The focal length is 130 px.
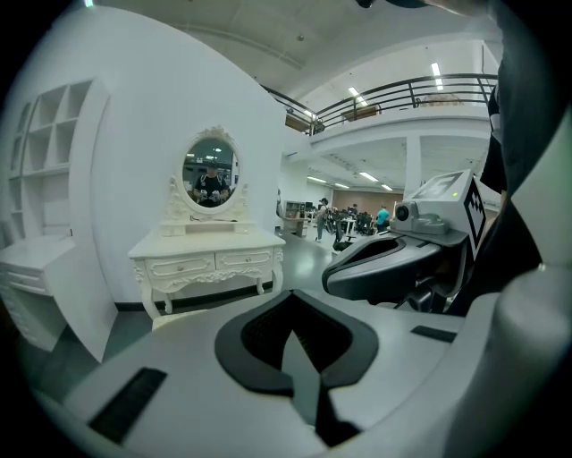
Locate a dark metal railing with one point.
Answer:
(401,89)

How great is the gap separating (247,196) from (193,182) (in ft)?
1.299

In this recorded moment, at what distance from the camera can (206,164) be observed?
2.508 ft

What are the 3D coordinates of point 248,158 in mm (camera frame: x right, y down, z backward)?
(-299, -510, -919)

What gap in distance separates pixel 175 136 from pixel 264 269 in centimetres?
107.5

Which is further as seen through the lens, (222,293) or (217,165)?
(222,293)

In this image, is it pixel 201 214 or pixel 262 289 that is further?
pixel 262 289

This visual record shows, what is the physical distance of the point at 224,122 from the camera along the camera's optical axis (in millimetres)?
723

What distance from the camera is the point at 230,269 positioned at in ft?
2.639

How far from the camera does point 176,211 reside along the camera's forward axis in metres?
0.712

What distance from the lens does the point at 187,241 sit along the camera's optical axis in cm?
70.8

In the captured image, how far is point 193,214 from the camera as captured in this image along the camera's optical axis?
2.564 feet

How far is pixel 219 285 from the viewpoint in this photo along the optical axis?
125.7 centimetres

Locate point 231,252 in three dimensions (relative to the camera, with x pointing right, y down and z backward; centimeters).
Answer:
(-35.1, 15.6, -78.3)

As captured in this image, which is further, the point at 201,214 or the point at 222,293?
the point at 222,293

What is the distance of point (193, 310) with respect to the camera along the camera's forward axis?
0.999 m

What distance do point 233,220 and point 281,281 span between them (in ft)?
2.039

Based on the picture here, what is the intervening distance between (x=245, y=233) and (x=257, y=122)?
0.871 metres
